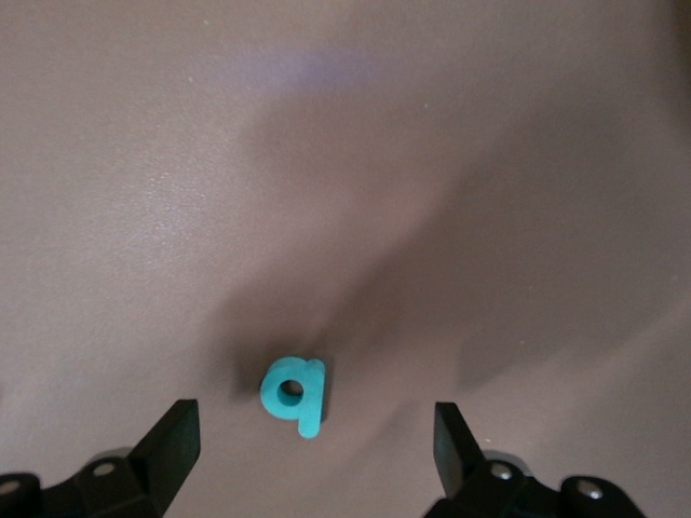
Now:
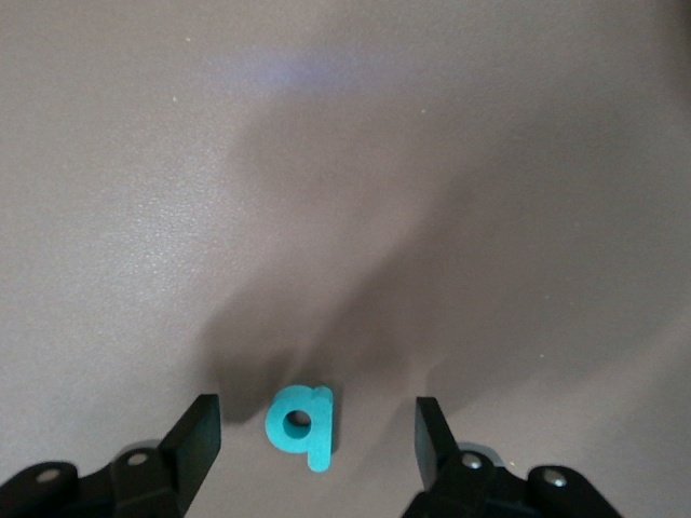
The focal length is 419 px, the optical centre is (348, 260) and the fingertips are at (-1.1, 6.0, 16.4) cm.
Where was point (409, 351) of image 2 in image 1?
[406, 333]
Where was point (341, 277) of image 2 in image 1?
[341, 259]
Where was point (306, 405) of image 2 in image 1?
[299, 375]
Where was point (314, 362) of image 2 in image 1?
[310, 336]
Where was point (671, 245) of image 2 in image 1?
[650, 242]
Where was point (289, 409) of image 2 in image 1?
[284, 379]
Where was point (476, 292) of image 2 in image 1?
[470, 281]
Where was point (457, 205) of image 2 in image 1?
[452, 196]
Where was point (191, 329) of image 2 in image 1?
[195, 300]
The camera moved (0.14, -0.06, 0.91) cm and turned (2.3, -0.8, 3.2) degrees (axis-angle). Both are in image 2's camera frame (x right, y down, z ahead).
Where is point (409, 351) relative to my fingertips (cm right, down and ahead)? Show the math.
In image 1: (406, 333)
Lens distortion: small
With the camera's turn undone = (406, 333) rotated by (-2.3, 0.8, -3.2) degrees = (417, 347)
Parallax in x = 417 − 409 = 8 px, too small to triangulate
Depth by eye ≈ 15.5 cm
Right of the camera = (x − centre x) × depth ÷ focal length = (409 − 348) × 15.5 ÷ 419 = 2.3 cm
Down from the camera = (y − centre y) × depth ÷ focal length = (351 − 260) × 15.5 ÷ 419 = 3.4 cm
Offset = (right, down, depth) − fingertips = (2.3, 3.4, 15.5) − (-1.1, 6.0, 16.4) = (3.4, -2.6, -0.9) cm
Between the fingers? no
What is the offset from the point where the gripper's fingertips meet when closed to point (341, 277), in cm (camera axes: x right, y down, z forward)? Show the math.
In image 1: (341, 259)
Lens distortion: small
With the camera's turn undone = (341, 259) rotated by (-2.3, 0.8, -3.2) degrees = (347, 276)
Parallax in x = 347 − 341 = 6 px, too small to triangulate
Depth by eye ≈ 14.9 cm
Right of the camera = (x − centre x) × depth ÷ focal length = (341 − 348) × 14.9 ÷ 419 = -0.2 cm
Down from the camera = (y − centre y) × depth ÷ focal length = (277 − 260) × 14.9 ÷ 419 = 0.6 cm
Offset = (right, down, depth) − fingertips = (-0.2, 0.6, 14.9) − (-1.1, 6.0, 16.4) = (0.9, -5.4, -1.5) cm
Between the fingers? no
